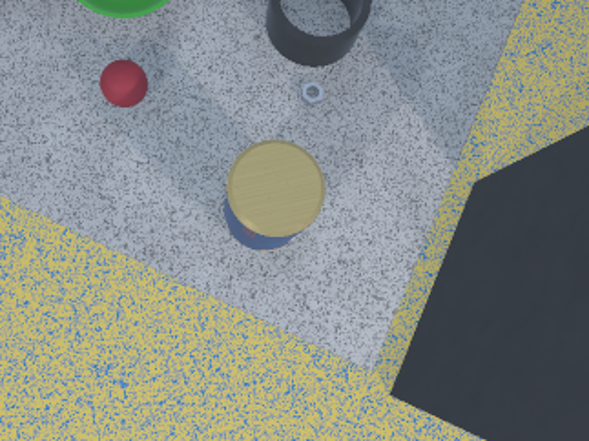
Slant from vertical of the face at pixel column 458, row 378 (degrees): 0
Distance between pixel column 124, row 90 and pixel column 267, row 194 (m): 0.173
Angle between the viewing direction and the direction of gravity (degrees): 12
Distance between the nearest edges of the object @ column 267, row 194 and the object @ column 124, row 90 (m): 0.112
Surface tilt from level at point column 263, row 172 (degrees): 0
